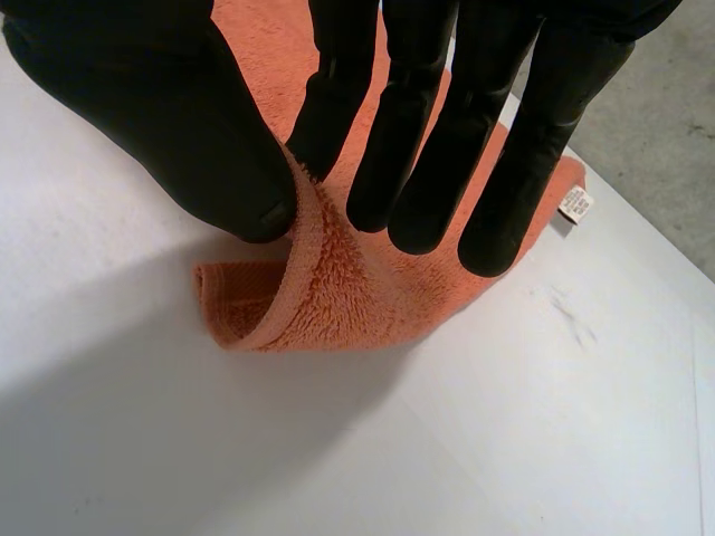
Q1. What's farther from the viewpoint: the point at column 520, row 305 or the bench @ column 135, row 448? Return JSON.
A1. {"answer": "point at column 520, row 305"}

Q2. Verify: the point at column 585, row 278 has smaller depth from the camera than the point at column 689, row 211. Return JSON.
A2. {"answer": true}

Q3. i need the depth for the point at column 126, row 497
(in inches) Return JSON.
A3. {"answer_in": 4.2}

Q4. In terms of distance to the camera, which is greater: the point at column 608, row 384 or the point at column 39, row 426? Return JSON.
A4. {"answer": "point at column 608, row 384"}

